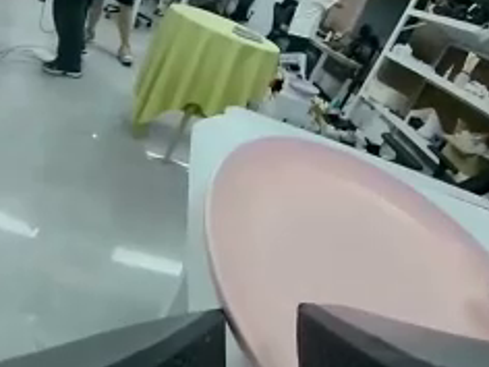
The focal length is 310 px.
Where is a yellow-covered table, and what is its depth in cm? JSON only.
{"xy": [204, 65], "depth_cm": 133.4}
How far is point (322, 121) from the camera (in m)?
2.576
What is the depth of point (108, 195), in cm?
125.2
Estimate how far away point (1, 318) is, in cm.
65.9
